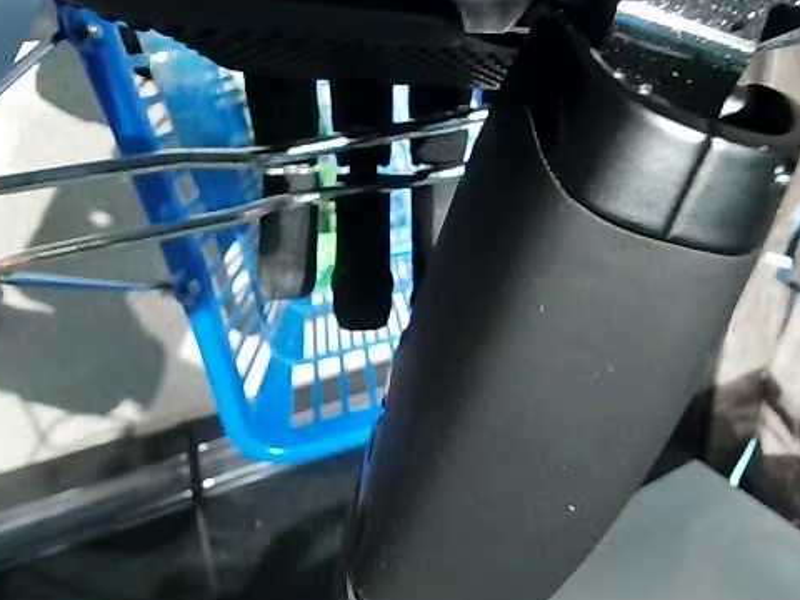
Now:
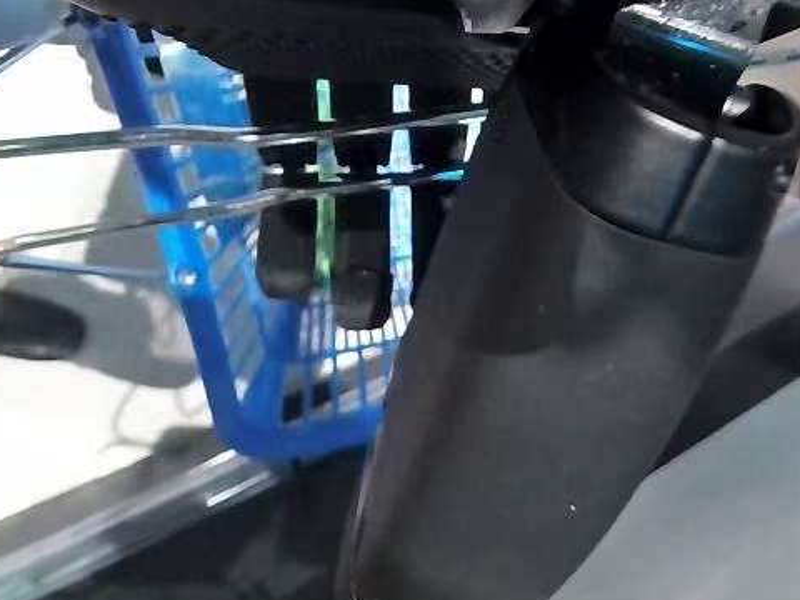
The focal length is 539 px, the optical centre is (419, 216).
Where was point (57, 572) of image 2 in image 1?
out of view
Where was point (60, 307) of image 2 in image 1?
out of view
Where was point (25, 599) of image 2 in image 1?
out of view
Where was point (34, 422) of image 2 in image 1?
out of view
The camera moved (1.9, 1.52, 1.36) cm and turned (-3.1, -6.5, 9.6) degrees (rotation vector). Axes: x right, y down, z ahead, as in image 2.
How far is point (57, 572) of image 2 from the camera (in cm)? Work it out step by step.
Match in image 1: out of view, so can't triangulate
Estimated depth ~ 49.3 cm
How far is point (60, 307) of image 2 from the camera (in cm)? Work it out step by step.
Match in image 1: out of view, so can't triangulate
Estimated depth ~ 56.2 cm
